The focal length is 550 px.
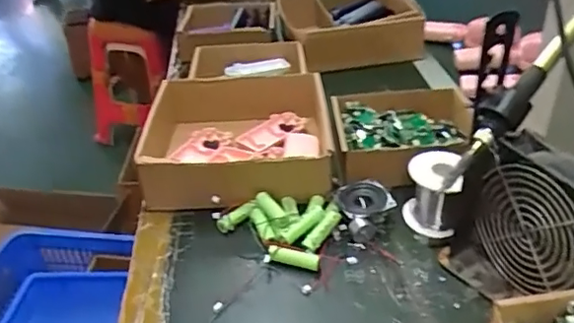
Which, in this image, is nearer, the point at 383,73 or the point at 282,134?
the point at 282,134

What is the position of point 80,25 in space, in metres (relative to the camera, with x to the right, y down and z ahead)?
(-0.943, -0.623, 2.510)

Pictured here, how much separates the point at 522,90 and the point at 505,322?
173 mm

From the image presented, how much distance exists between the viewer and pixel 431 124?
26.22 inches

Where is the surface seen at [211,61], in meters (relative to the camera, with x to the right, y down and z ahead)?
(-0.120, -0.160, 0.877)

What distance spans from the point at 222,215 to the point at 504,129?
289mm

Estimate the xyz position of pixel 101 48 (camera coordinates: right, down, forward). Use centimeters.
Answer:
(-60.2, -36.6, 178.2)

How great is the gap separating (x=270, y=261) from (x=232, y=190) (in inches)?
3.71

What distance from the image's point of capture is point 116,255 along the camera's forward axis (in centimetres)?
113.2

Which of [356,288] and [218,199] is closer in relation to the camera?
[356,288]

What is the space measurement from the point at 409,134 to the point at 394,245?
0.534 feet

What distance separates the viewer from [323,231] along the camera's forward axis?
53.9cm

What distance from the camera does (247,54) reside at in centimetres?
82.0

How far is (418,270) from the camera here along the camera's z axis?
1.672ft

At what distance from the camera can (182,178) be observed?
1.853 feet

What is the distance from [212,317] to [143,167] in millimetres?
178

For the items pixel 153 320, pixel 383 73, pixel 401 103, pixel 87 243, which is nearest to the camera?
pixel 153 320

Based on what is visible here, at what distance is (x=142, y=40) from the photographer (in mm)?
1744

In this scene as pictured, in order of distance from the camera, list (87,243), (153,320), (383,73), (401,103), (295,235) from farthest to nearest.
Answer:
(87,243)
(383,73)
(401,103)
(295,235)
(153,320)

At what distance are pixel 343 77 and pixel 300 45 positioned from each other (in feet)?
0.34

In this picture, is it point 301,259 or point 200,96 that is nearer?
point 301,259

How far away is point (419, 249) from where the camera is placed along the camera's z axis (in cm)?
53.2

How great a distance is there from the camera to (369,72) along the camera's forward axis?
0.88m
